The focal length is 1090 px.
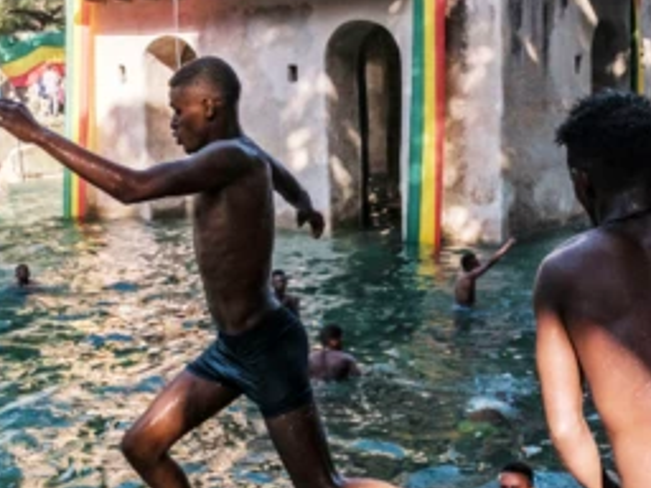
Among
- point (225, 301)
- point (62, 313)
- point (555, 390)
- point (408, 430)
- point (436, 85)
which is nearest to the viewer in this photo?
point (555, 390)

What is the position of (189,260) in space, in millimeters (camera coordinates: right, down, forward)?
(-2157, 269, 17987)

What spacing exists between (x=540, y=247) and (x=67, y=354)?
8.83 meters

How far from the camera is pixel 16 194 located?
1051 inches

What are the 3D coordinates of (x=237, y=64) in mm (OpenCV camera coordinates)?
(-1590, -3318, 20646)

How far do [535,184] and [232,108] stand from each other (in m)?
14.3

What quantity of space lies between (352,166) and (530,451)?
12152 millimetres

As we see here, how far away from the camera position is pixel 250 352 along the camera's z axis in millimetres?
5132

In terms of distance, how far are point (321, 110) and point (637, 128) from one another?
54.3 ft

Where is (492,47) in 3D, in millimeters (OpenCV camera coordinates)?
(2690, -3178, 17510)

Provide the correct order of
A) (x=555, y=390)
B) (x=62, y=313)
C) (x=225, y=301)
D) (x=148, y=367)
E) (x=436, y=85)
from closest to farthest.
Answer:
(x=555, y=390) < (x=225, y=301) < (x=148, y=367) < (x=62, y=313) < (x=436, y=85)

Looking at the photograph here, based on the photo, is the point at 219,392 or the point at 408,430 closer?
the point at 219,392

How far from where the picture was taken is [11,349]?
12788 mm

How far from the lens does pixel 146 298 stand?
15016 mm

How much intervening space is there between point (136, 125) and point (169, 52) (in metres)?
1.62

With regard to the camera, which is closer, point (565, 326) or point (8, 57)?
point (565, 326)

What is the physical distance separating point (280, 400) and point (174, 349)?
7.25m

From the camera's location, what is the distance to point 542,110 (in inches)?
746

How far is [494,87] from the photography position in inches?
692

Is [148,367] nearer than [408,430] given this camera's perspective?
No

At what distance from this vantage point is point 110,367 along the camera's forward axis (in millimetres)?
11670

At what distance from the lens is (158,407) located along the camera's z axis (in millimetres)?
5145

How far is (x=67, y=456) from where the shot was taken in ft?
29.9
